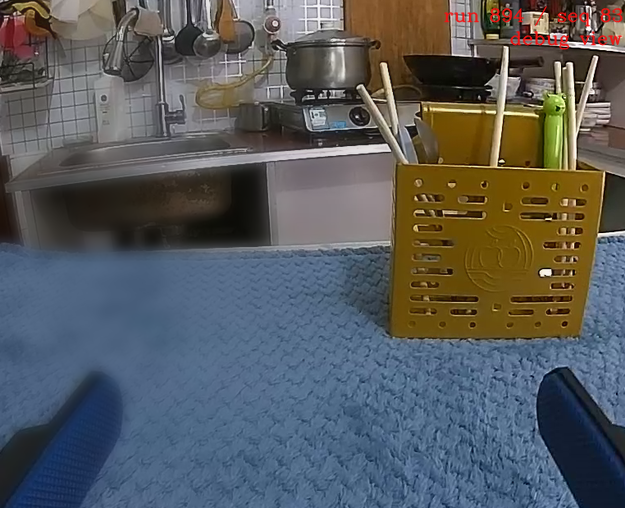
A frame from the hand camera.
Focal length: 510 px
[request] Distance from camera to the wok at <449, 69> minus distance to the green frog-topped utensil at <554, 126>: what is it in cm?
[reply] around 106.8 cm
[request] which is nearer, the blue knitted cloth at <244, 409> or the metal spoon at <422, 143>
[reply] the blue knitted cloth
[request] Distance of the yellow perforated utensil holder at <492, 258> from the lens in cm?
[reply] around 34.3 cm
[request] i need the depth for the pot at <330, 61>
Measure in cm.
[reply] around 131.4 cm
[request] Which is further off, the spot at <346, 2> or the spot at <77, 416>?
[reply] the spot at <346, 2>
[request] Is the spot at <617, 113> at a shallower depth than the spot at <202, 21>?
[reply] no
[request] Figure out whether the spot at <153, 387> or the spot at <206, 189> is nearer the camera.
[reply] the spot at <153, 387>
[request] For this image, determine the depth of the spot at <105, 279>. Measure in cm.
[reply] around 47.8 cm
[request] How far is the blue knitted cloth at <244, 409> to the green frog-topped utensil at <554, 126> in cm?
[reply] around 31.5 cm
